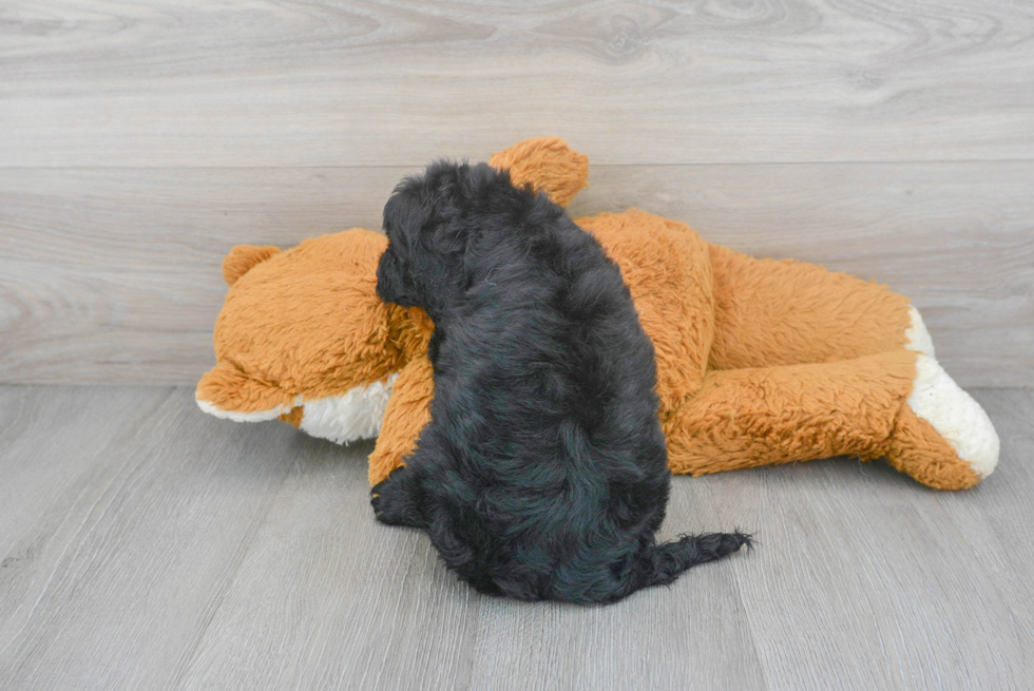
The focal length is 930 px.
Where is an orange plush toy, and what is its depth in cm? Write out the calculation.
Pixel: (690, 309)
Edge pixels: (222, 315), (981, 410)
Span in pixels = √((981 − 222)² + (410 − 315)²) = 765 px
Real span ≈ 47.0 cm
Distance = focal length × real span ÷ span in pixels = 930 × 47.0 ÷ 765 = 57.1 cm
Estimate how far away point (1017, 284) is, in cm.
65.1
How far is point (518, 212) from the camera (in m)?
0.50
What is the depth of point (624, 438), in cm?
46.3
